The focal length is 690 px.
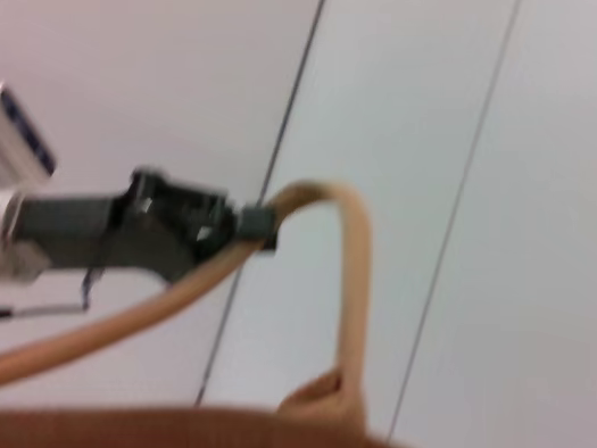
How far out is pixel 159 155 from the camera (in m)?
0.978

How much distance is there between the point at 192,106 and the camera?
3.240 ft

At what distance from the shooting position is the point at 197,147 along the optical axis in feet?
3.279

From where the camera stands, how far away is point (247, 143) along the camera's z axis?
3.383ft

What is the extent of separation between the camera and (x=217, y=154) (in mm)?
1014

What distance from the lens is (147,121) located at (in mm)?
964

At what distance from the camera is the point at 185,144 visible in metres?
0.992
